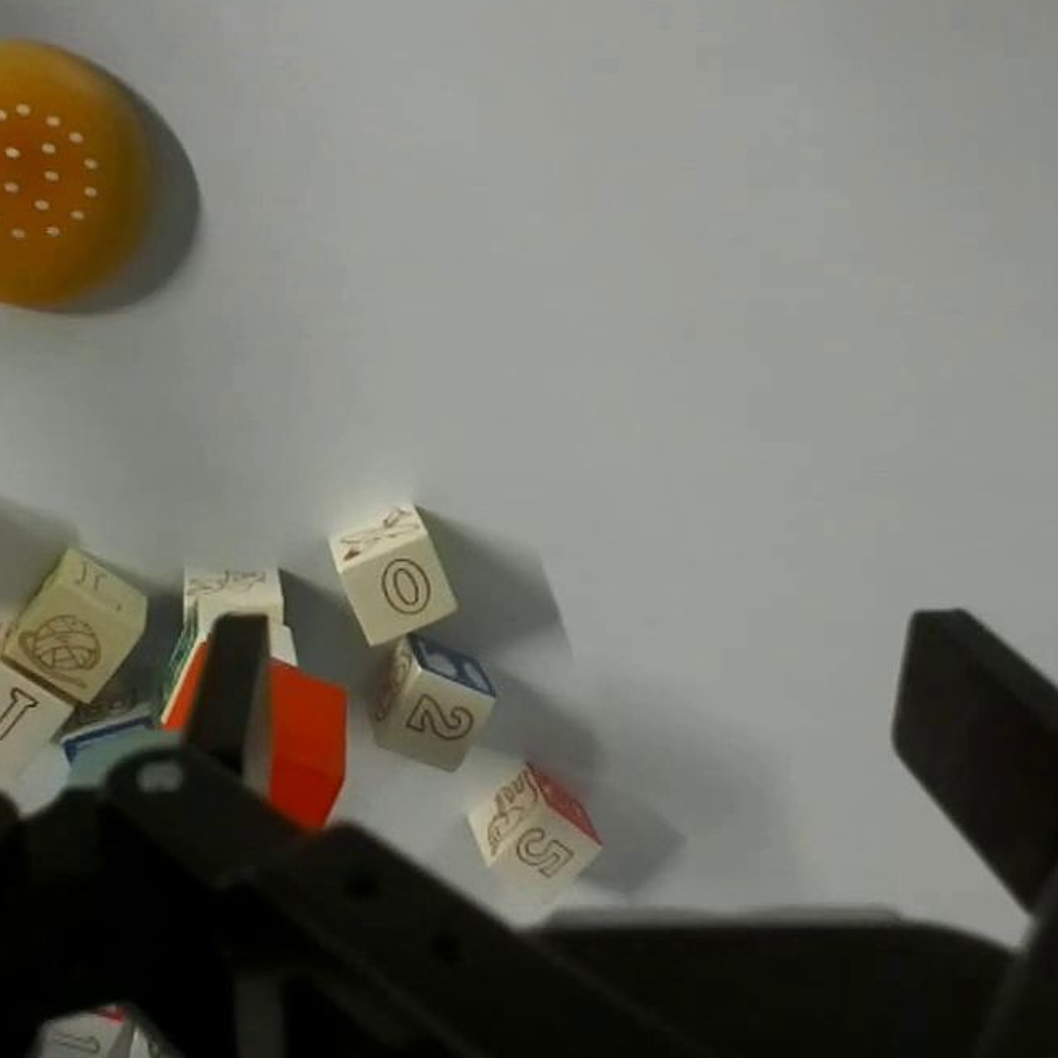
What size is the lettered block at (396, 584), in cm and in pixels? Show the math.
Real size ≈ 3.6 cm
Endpoints: (370, 525), (416, 629)
Size in the image = sqrt((416 - 370)^2 + (629 - 525)^2) = 114 px
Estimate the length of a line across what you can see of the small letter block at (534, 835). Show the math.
Real size ≈ 3.9 cm
Endpoints: (497, 791), (571, 879)
Size in the image = sqrt((571 - 497)^2 + (879 - 791)^2) = 115 px
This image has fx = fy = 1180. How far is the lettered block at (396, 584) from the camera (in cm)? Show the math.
Depth = focal length * real size / size in the image = 1180 * 3.6 / 114 = 37.3 cm
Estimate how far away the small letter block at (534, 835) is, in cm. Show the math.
Depth = focal length * real size / size in the image = 1180 * 3.9 / 115 = 40.0 cm
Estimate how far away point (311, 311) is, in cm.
36.6
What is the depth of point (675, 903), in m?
0.464
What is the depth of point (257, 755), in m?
0.138
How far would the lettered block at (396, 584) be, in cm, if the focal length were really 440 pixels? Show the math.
Depth = focal length * real size / size in the image = 440 * 3.6 / 114 = 13.9 cm
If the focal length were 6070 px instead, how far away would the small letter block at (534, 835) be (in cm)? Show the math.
Depth = focal length * real size / size in the image = 6070 * 3.9 / 115 = 205.9 cm
